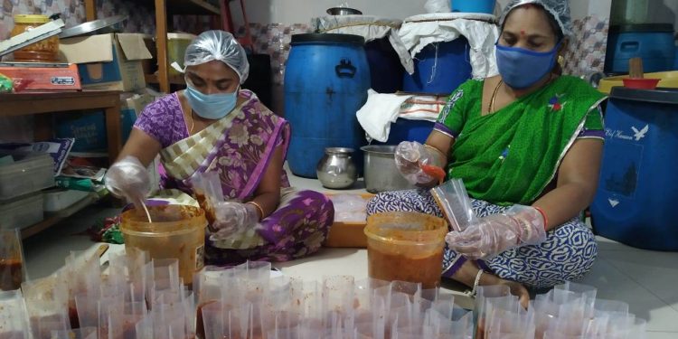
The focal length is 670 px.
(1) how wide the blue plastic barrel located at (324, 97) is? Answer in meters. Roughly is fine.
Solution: Around 0.4 m
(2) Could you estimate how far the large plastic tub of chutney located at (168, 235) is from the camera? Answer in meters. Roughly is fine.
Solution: Around 1.8 m
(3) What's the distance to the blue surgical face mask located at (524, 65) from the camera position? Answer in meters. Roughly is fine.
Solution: Around 2.0 m
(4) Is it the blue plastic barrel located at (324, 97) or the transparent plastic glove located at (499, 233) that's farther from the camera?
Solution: The blue plastic barrel
